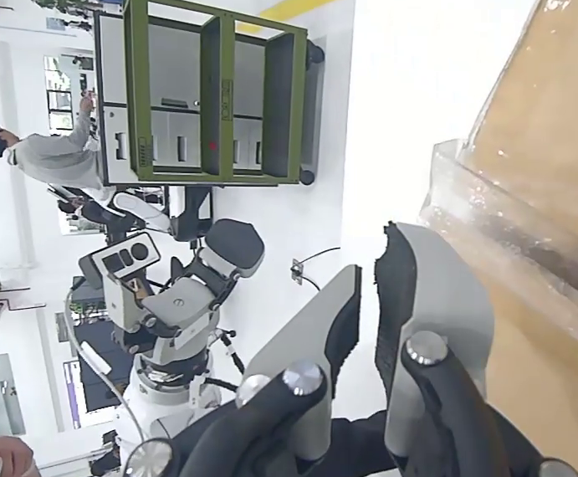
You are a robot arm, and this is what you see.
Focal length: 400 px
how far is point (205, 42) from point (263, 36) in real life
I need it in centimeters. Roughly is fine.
approximately 31 cm

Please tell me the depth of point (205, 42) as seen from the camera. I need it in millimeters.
approximately 1712 mm

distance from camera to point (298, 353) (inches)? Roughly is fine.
approximately 4 in

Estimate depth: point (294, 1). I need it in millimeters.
approximately 1932 mm

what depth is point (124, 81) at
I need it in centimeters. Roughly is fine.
approximately 177 cm

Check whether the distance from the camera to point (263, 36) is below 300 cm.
yep

